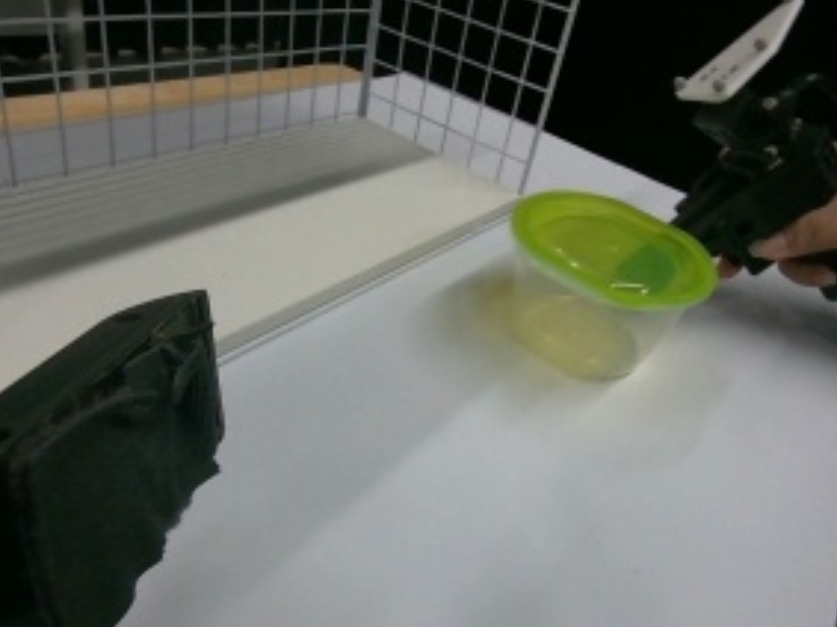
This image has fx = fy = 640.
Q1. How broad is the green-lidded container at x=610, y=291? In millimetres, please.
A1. 83

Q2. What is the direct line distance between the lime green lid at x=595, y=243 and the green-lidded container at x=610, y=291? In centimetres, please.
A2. 8.1

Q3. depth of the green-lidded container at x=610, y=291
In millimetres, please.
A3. 292

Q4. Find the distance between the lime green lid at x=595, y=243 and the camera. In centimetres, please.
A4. 36.7

